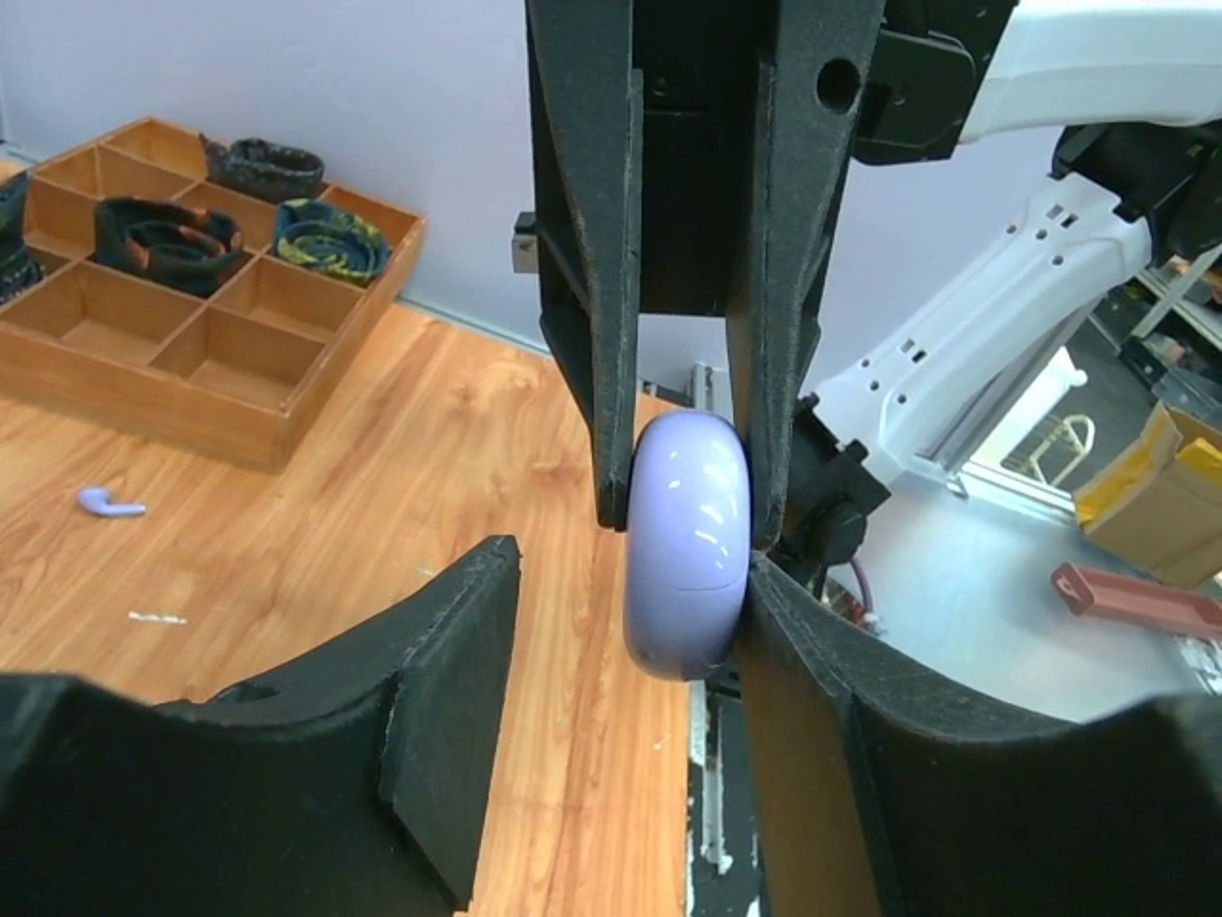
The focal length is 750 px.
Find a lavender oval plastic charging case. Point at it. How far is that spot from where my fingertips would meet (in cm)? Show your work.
Where the fingertips would meet: at (619, 558), depth ≈ 14.9 cm
Lavender oval plastic charging case: at (688, 545), depth ≈ 11.5 cm
Forward = object depth - fingertip depth = 11.5 - 14.9 = -3.4 cm
Right of the fingertips ≈ 1.1 cm
Down from the fingertips ≈ -0.6 cm
Distance = √(forward² + right² + down²) = √((-3.4)² + 1.1² + (-0.6)²) = 3.6 cm
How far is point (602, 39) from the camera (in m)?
0.132
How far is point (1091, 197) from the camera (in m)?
0.402
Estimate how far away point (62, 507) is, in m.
0.405
